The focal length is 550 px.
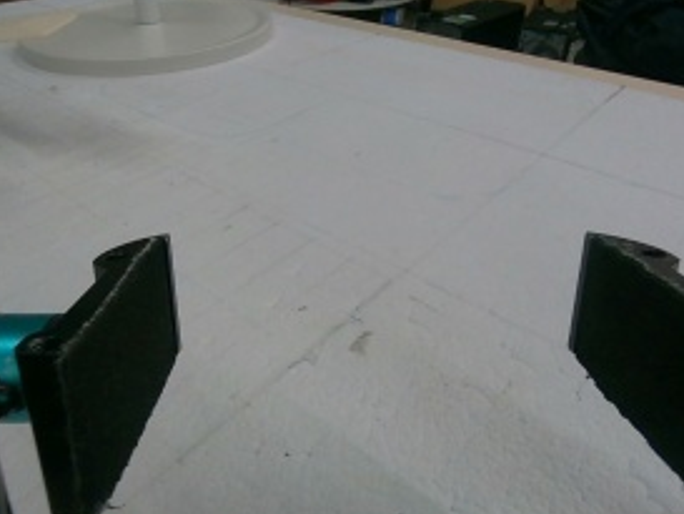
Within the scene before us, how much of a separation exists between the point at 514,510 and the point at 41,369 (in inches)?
4.47

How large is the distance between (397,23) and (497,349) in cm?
296.1

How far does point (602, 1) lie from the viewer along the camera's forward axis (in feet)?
3.625

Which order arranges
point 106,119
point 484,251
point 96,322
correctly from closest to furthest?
point 96,322, point 484,251, point 106,119

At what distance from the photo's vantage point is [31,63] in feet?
1.306

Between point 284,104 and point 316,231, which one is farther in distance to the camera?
point 284,104

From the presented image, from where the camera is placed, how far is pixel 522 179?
0.262 metres

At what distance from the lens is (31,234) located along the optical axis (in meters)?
0.221

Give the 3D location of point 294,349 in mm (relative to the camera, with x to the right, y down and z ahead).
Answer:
(-15, 29, 173)

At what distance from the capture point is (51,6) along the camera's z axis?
55.3 centimetres

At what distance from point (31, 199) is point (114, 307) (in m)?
0.203

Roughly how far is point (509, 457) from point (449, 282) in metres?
0.071

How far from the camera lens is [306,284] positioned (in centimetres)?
19.8

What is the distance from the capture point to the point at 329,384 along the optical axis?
0.161 m

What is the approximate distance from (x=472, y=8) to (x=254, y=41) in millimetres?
1550

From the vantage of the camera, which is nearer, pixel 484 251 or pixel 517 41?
pixel 484 251

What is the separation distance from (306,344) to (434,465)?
54 millimetres

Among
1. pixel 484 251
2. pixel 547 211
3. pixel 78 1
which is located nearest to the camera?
pixel 484 251

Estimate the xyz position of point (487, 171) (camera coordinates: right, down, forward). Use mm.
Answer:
(70, -42, 267)

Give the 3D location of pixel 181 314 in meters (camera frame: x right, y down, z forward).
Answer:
(-0.055, 0.020, 0.184)

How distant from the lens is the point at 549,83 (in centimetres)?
36.5

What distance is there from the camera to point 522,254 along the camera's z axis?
21.3cm
